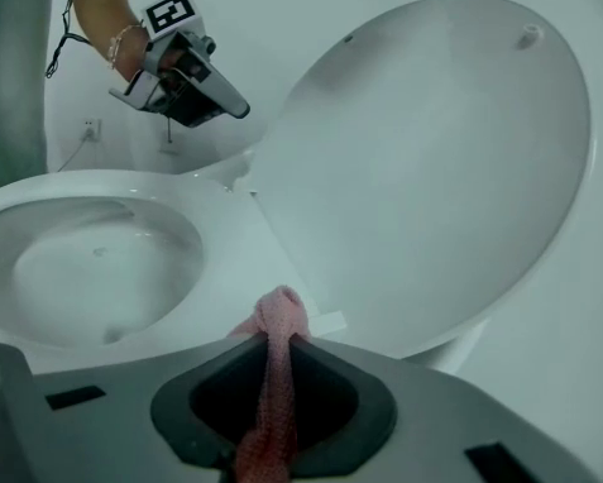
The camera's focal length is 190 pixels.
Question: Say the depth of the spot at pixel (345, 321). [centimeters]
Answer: 13.2

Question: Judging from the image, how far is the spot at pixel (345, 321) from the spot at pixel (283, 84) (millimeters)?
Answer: 889

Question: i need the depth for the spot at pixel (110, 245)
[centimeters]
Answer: 22.7

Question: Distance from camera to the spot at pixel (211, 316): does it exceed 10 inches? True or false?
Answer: False.

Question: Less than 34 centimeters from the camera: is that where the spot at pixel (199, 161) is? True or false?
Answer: False.

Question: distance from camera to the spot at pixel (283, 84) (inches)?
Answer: 25.9

